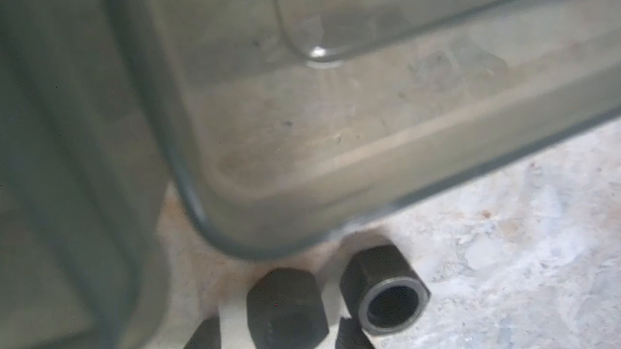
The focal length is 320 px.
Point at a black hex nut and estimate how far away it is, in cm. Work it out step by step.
Pixel: (286, 311)
Endpoints: (248, 323), (323, 304)
Size in pixels = √((323 - 248)² + (323 - 304)²) = 77 px
Physical size ≈ 2.1 cm
Distance = focal length × physical size / size in pixels = 320 × 2.1 / 77 = 8.7 cm
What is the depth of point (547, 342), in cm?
12.0
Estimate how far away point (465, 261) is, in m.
0.098
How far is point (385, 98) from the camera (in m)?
0.074
